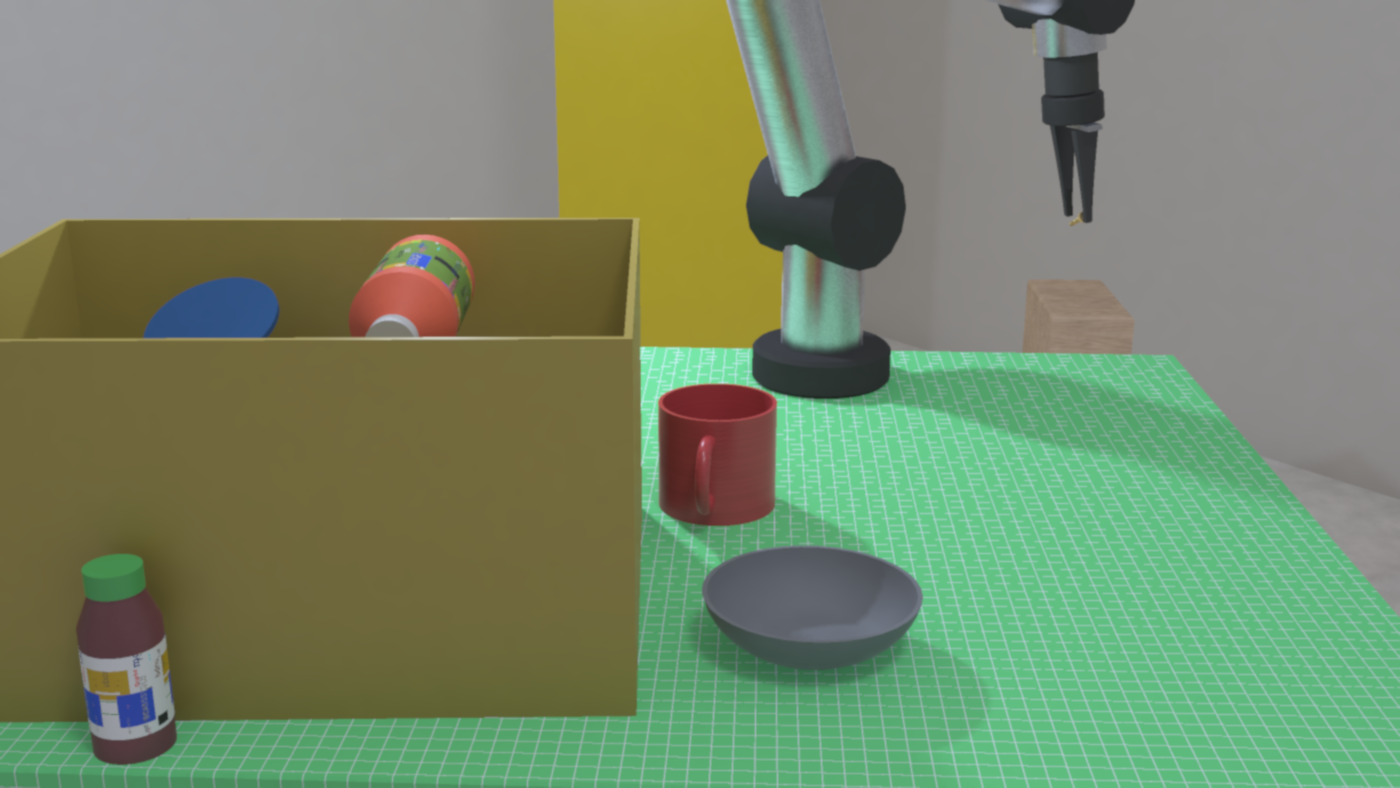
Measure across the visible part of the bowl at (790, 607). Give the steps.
Physical size: about 12.9 cm
Edges: (707, 607), (920, 607)
Apparent size = 920 - 707 = 213 px
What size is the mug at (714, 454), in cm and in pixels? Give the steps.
Physical size: about 8.5 cm
Edges: (658, 454), (775, 454)
Apparent size = 775 - 658 = 117 px
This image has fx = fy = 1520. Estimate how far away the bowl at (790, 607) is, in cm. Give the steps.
Distance = focal length * physical size / apparent size = 1520 * 12.9 / 213 = 92.1 cm
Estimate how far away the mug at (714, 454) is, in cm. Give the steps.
Distance = focal length * physical size / apparent size = 1520 * 8.5 / 117 = 110.4 cm
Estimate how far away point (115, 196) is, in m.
3.154
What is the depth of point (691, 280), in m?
2.841
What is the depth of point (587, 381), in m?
0.790
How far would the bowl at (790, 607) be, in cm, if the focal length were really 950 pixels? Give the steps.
Distance = focal length * physical size / apparent size = 950 * 12.9 / 213 = 57.5 cm
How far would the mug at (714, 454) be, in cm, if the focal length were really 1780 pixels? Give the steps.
Distance = focal length * physical size / apparent size = 1780 * 8.5 / 117 = 129.3 cm
